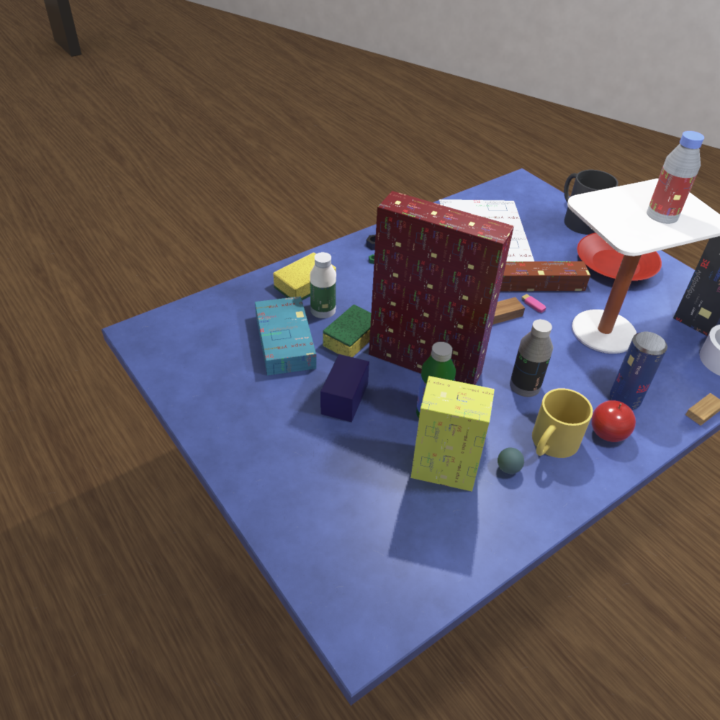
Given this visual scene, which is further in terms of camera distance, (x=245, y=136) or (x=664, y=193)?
(x=245, y=136)

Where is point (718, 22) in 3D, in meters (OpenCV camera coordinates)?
(1.504, -1.416, 2.920)

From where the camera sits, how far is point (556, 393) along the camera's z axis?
108.7 centimetres

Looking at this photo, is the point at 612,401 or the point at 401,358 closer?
the point at 612,401

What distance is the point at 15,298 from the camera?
2280 millimetres

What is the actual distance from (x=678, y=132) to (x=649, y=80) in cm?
27.8

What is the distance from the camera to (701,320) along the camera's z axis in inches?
50.96

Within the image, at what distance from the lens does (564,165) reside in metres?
3.04

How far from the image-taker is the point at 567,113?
3416 mm

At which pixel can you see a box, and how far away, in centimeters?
(285, 335), 121.1 centimeters

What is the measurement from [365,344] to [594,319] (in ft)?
1.45

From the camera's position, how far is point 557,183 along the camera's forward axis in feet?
9.60

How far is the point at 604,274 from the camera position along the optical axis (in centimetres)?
138.9

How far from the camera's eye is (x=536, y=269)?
4.490 ft

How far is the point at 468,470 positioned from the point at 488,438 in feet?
0.40

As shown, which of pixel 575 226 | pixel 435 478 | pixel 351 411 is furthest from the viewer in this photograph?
pixel 575 226

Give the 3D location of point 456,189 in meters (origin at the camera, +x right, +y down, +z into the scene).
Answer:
(0.396, -0.705, 2.868)

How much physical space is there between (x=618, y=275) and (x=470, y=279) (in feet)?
1.09
